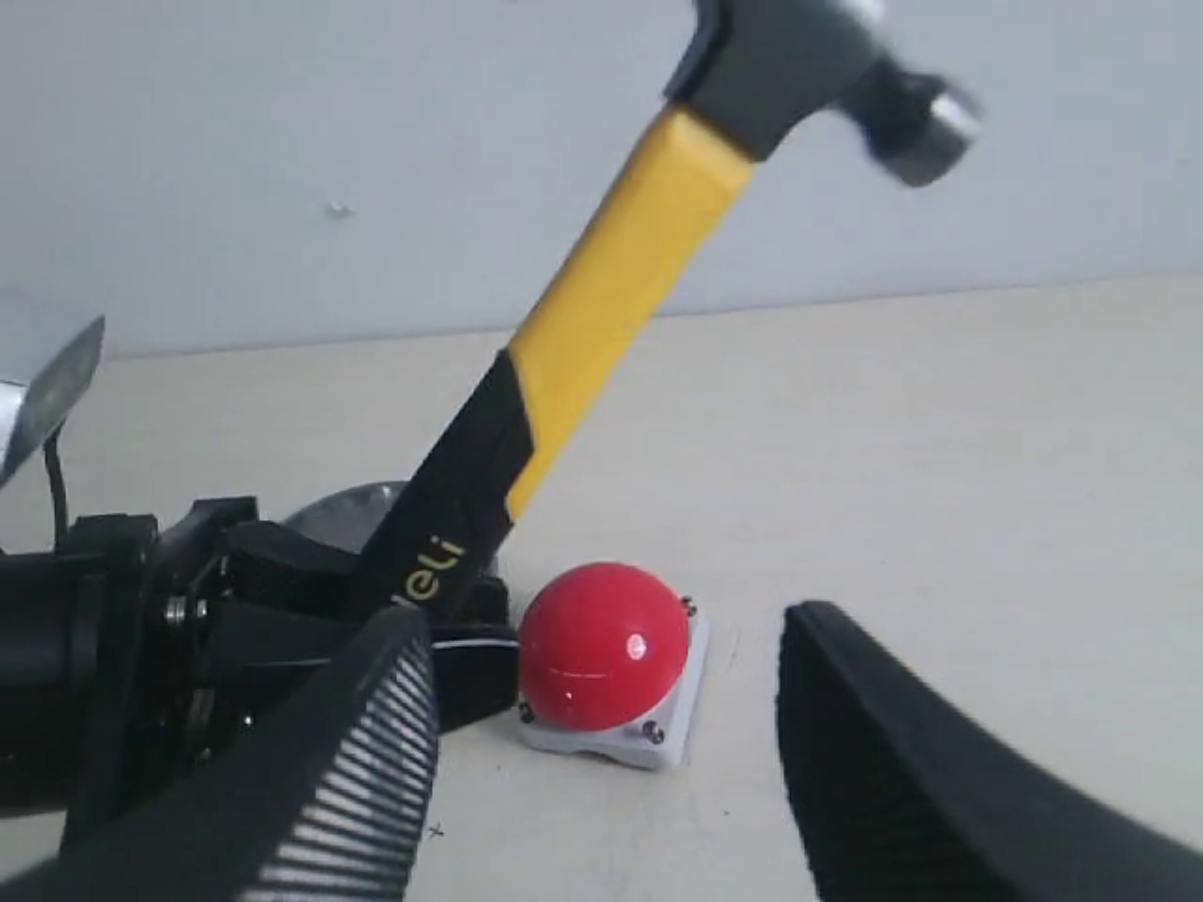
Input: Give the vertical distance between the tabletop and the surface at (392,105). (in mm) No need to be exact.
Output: 209 mm
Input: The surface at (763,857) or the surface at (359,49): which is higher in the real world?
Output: the surface at (359,49)
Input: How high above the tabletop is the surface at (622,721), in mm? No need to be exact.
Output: 40 mm
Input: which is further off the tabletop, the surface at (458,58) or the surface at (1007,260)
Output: the surface at (458,58)
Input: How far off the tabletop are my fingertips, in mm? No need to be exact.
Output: 344 mm
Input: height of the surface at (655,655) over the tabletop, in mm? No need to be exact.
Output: 52 mm
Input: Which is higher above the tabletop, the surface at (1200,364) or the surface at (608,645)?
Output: the surface at (608,645)
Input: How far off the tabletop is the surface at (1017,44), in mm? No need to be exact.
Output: 179 mm
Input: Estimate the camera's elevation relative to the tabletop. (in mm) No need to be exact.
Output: 448 mm
